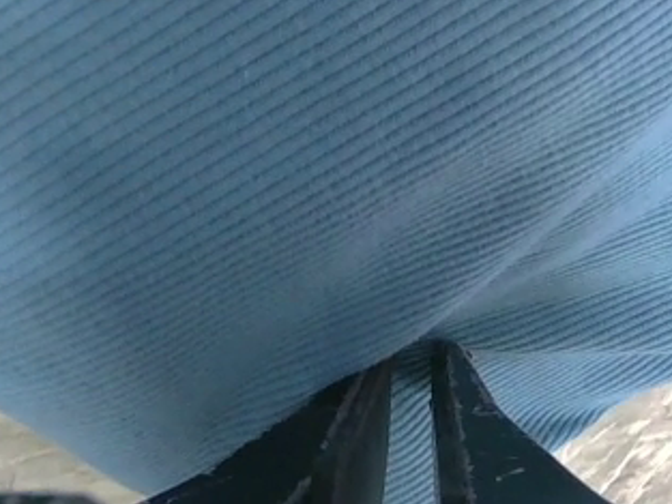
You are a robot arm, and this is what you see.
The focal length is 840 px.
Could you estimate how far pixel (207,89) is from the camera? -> Measured from the camera, pixel (207,89) is 9.7 centimetres away.
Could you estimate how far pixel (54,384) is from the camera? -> Measured from the camera, pixel (54,384) is 12.2 centimetres away.
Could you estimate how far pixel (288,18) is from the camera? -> Measured from the camera, pixel (288,18) is 9.6 centimetres away.
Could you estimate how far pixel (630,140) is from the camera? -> Measured from the camera, pixel (630,140) is 11.5 centimetres away.
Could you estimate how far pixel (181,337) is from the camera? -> Measured from the camera, pixel (181,337) is 11.8 centimetres away.
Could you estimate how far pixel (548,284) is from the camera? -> Measured from the camera, pixel (548,284) is 13.9 centimetres away.
